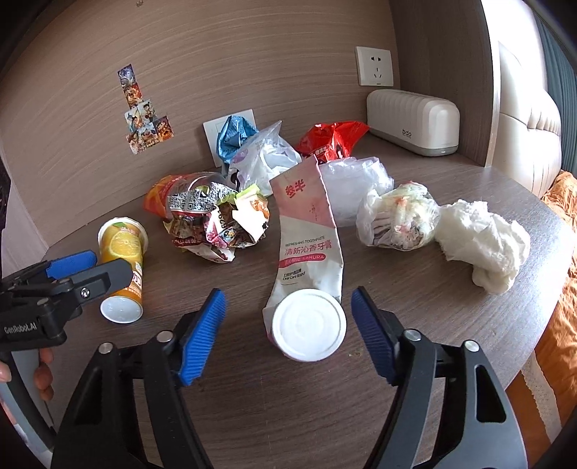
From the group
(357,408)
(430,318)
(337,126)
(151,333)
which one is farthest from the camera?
(337,126)

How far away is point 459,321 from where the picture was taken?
10.0 cm

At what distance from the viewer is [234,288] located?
15.3 cm

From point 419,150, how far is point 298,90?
0.734ft

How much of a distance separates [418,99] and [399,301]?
0.30m

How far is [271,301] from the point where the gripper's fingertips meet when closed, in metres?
0.02

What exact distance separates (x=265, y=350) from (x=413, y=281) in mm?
105

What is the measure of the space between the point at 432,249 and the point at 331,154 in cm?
14.5

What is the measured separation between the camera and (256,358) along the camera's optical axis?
11.2 cm

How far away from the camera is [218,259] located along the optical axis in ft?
0.53

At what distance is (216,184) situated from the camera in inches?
6.28

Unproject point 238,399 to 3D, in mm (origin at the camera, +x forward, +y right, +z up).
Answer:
(93, -26, -86)

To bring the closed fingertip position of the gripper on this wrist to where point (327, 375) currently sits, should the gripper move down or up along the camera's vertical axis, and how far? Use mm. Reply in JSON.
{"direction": "down", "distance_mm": 36}

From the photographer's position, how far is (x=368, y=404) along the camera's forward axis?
3.18 inches

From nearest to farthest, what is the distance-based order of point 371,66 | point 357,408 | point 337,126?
point 357,408
point 337,126
point 371,66

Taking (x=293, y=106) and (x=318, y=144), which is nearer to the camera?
(x=318, y=144)

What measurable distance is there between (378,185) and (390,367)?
0.13 meters

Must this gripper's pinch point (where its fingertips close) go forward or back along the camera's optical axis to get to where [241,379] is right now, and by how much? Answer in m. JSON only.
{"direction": "back", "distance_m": 0.027}

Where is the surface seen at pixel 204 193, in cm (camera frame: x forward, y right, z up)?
(14.6, -5.9, 3.1)

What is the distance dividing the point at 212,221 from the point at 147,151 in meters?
0.29

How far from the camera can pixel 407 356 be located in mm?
61

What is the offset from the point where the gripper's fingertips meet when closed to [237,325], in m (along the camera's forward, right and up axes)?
(0.001, -0.033, -0.020)

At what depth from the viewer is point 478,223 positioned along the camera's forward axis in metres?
0.11

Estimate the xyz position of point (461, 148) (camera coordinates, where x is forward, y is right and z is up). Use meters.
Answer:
(0.275, 0.303, 0.155)

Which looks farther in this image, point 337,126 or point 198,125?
point 198,125

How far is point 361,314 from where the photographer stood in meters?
0.10

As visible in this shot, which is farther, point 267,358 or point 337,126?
point 337,126
